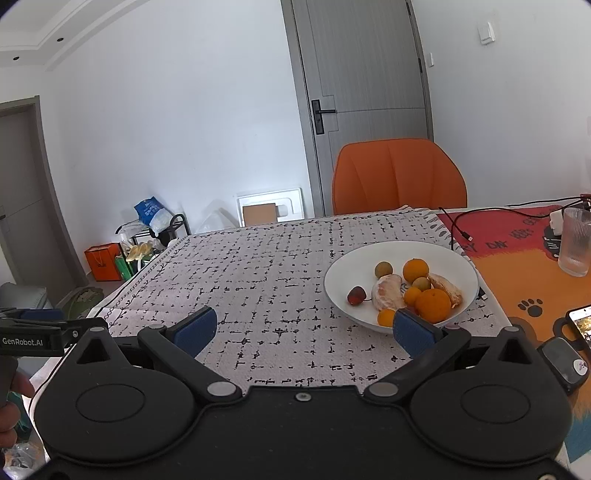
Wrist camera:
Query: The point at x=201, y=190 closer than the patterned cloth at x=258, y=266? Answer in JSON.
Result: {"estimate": false}
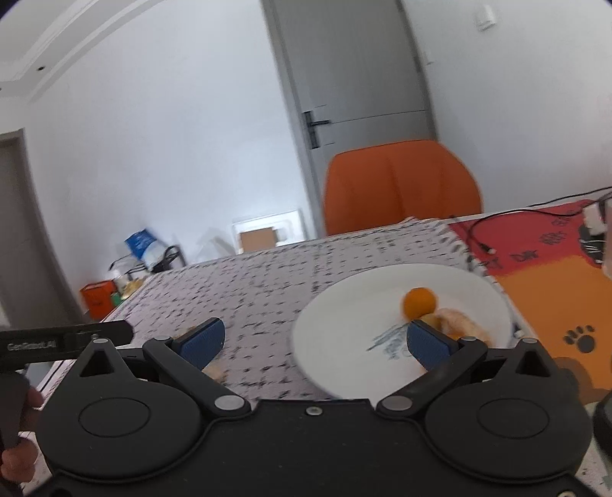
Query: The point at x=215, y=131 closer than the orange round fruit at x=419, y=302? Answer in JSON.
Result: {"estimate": false}
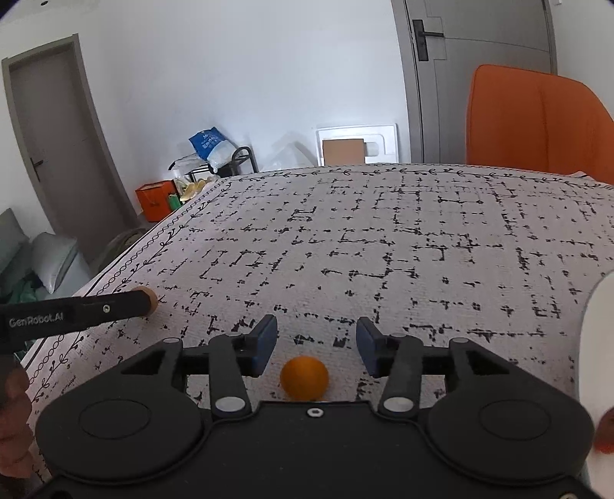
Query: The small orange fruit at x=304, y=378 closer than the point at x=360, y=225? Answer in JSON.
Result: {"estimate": true}
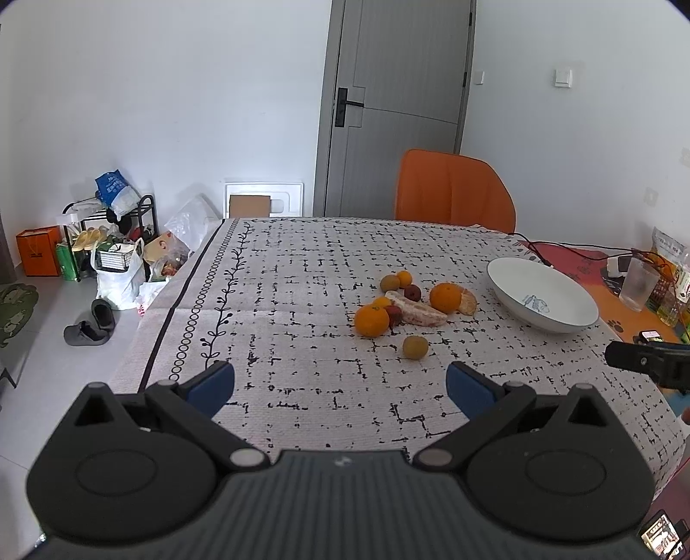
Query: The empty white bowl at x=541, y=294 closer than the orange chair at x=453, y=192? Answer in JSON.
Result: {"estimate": true}
